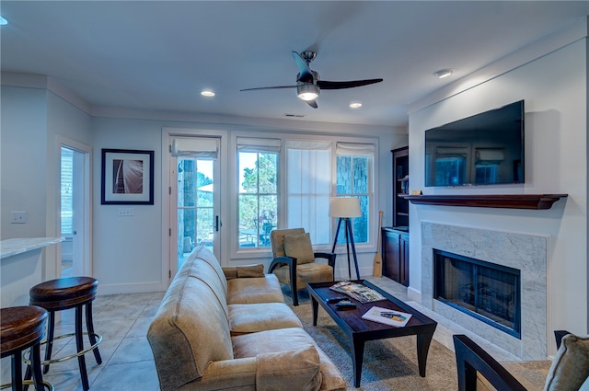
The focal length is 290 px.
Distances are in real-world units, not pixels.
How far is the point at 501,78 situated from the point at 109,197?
15.5 feet

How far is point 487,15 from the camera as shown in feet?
6.36

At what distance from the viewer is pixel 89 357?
2.48m

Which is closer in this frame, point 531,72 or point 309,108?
point 531,72

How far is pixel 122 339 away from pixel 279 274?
1.85m

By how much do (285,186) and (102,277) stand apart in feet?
9.37

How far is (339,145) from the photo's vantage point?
4895 millimetres

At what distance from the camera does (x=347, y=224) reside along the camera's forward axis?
4.56 metres

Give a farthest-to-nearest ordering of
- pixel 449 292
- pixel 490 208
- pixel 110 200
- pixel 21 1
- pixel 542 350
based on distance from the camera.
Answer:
pixel 110 200 > pixel 449 292 > pixel 490 208 > pixel 542 350 > pixel 21 1

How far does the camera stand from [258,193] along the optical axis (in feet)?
15.0

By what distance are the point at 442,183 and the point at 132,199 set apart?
3971 millimetres

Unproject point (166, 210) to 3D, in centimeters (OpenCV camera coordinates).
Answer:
(-184, 21, 421)

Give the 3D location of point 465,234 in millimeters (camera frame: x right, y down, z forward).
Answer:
(1725, 391, 2977)

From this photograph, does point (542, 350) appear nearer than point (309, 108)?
Yes

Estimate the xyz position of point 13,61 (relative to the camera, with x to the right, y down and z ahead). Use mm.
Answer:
(-2491, -1190, 2609)

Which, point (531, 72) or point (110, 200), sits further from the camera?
point (110, 200)

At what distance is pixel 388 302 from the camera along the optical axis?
2.60 meters

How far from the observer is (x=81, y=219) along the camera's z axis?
3.85 metres

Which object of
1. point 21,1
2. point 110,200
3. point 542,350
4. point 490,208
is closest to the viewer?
point 21,1

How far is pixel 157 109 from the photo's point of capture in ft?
13.4

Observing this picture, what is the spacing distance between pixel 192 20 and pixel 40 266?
7.28 ft

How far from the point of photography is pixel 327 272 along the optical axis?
385 cm

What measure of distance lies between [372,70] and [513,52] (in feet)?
3.75
